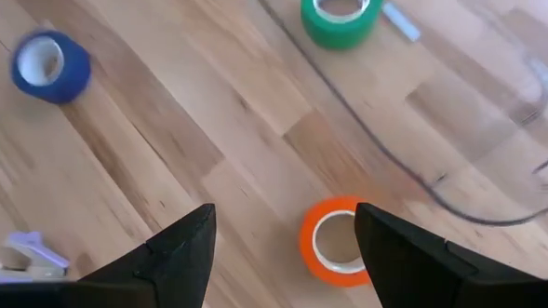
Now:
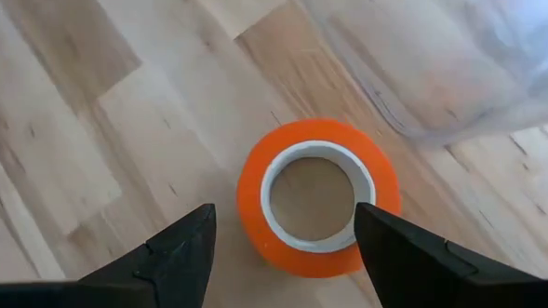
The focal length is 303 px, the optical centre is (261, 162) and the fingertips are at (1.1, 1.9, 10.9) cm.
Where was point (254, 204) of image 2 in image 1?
[308, 244]
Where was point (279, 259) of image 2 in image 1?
[324, 277]
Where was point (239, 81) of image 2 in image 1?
[287, 164]
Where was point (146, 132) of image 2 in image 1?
[233, 201]
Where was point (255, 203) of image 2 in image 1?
[309, 243]
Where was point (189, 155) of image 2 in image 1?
[261, 213]
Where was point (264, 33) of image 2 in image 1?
[300, 132]
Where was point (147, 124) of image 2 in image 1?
[233, 195]
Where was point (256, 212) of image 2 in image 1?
[309, 250]
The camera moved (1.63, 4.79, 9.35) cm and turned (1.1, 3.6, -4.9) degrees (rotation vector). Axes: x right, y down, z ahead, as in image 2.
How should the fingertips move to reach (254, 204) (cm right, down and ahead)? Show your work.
In image 1: (308, 244)
Lens distortion: small
Without the rotation = (308, 244) rotated by (-1.1, -3.6, 4.9) degrees = (282, 253)
Disparity in y = 253 - 204 = 49 px
Pixels from centre = 253 - 162 = 91 px
Depth = (focal length * move down - pixels from centre * move ahead) / disparity = (303 * 4.79 - 91 * 9.35) / 49 = (1451.37 - 850.85) / 49 = 600.52 / 49 = 12.3 cm
Right of the camera = (x - centre x) * depth / focal length = (254 - 261) * 12.3 / 303 = -0.3 cm
Down from the camera = (y - centre y) * depth / focal length = (204 - 162) * 12.3 / 303 = 1.7 cm
From the fingertips = (right, down, depth) - fingertips = (-0.3, 1.7, 12.3) - (1.1, 1.9, 10.9) = (-1.4, -0.2, 1.4) cm
Between the fingers? maybe
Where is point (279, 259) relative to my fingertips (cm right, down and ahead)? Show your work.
In image 1: (324, 277)
Lens distortion: small
Without the rotation = (324, 277) rotated by (-1.1, -3.6, 4.9) degrees = (295, 287)
Disparity in y = 287 - 259 = 28 px
Pixels from centre = 287 - 162 = 125 px
Depth = (focal length * move down - pixels from centre * move ahead) / disparity = (303 * 4.79 - 125 * 9.35) / 28 = (1451.37 - 1168.75) / 28 = 282.62 / 28 = 10.1 cm
Right of the camera = (x - centre x) * depth / focal length = (279 - 261) * 10.1 / 303 = 0.6 cm
Down from the camera = (y - centre y) * depth / focal length = (259 - 162) * 10.1 / 303 = 3.2 cm
From the fingertips = (right, down, depth) - fingertips = (0.6, 3.2, 10.1) - (1.1, 1.9, 10.9) = (-0.5, 1.3, -0.8) cm
Between the fingers? yes
